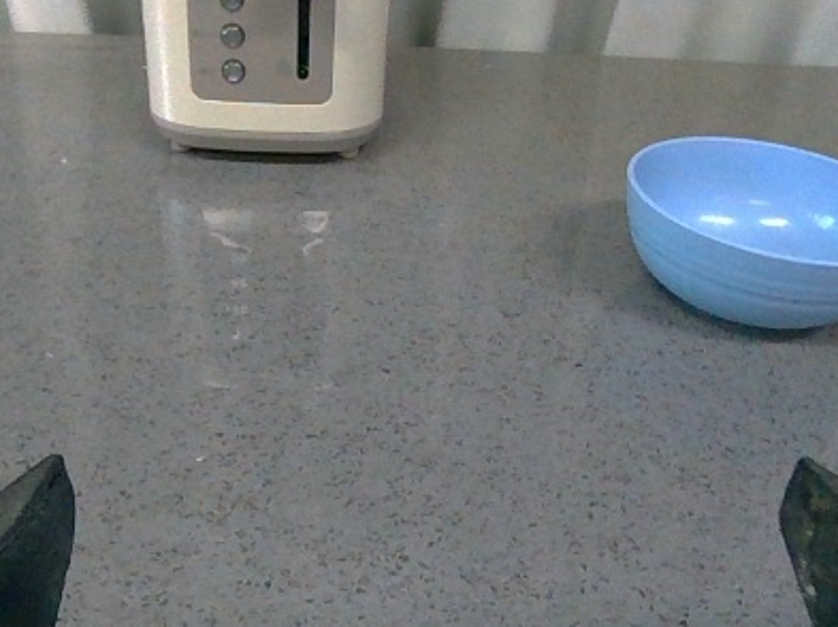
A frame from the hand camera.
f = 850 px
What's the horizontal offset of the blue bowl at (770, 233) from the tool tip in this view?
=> Maybe 21.8 centimeters right.
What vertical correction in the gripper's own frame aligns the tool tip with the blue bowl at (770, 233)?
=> Go 11.9 centimeters down.
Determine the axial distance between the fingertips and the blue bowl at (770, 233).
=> 32.9 centimeters in the pointing direction.
